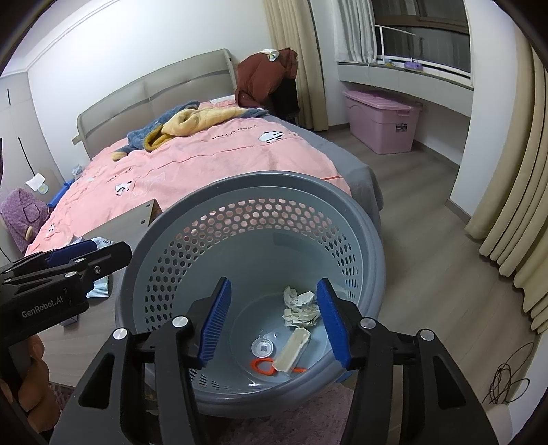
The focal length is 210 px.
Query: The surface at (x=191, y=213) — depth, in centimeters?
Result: Around 26.8 cm.
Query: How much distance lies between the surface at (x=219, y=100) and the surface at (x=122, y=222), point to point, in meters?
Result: Around 1.828 m.
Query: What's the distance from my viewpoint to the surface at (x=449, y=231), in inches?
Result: Around 33.7 in.
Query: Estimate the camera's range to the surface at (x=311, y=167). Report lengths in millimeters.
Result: Around 499 mm.
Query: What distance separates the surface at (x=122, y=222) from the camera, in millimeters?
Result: Around 300 mm.
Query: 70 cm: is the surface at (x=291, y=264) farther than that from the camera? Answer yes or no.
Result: No.
